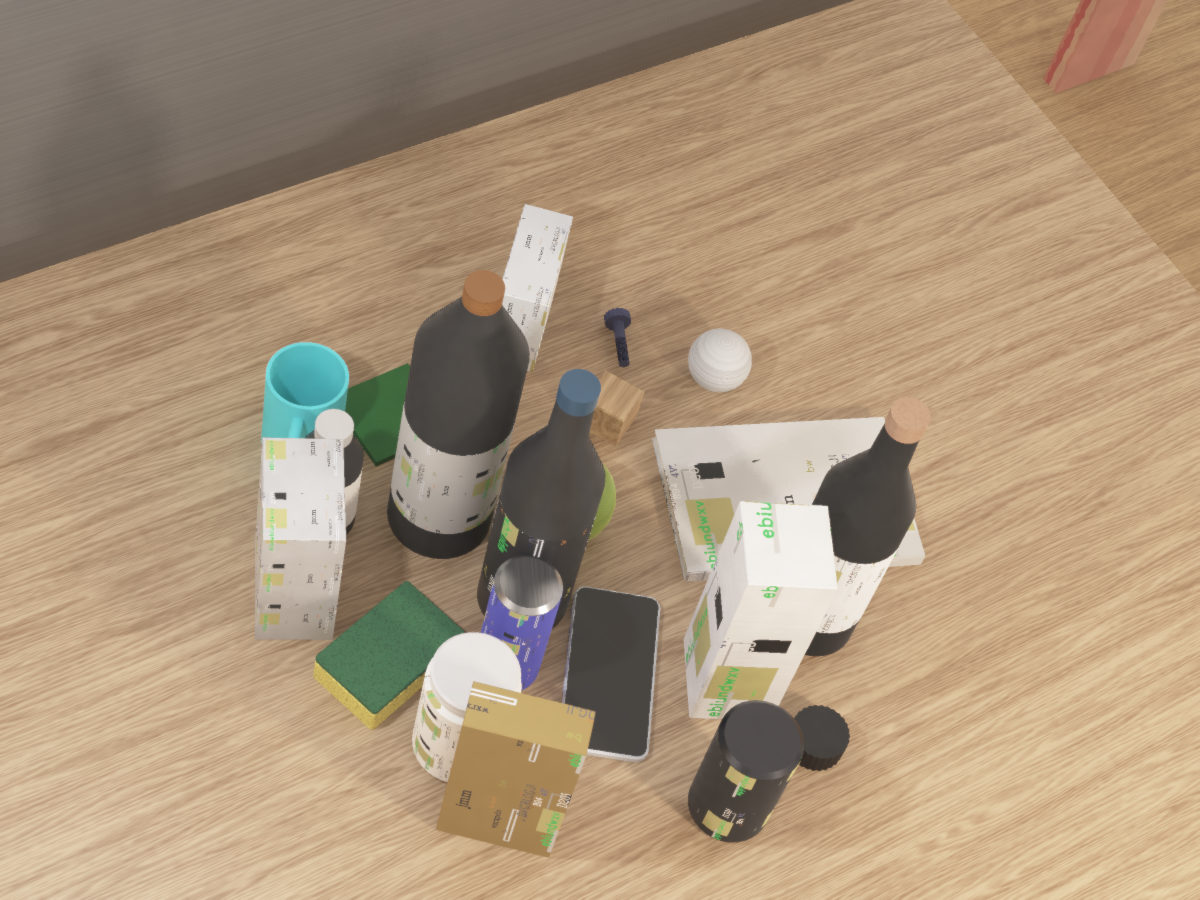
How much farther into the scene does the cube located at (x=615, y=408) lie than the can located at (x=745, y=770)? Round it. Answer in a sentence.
How much farther the cube located at (x=615, y=408) is than the can located at (x=745, y=770) from the camera: 27 cm.
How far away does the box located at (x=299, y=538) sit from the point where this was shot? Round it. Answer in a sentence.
Measured from the camera, the box located at (x=299, y=538) is 161 cm away.
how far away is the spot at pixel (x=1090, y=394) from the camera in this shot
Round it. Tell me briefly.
The spot at pixel (x=1090, y=394) sits 202 cm from the camera.
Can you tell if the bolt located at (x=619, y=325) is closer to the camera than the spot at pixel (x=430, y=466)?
No.
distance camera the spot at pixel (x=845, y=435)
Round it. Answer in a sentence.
Measured from the camera, the spot at pixel (x=845, y=435) is 193 cm away.
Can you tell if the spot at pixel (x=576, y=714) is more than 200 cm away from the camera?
No.
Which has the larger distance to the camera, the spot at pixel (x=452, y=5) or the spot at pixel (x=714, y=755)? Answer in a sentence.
Between the spot at pixel (x=452, y=5) and the spot at pixel (x=714, y=755), the more distant from the lens is the spot at pixel (x=452, y=5).
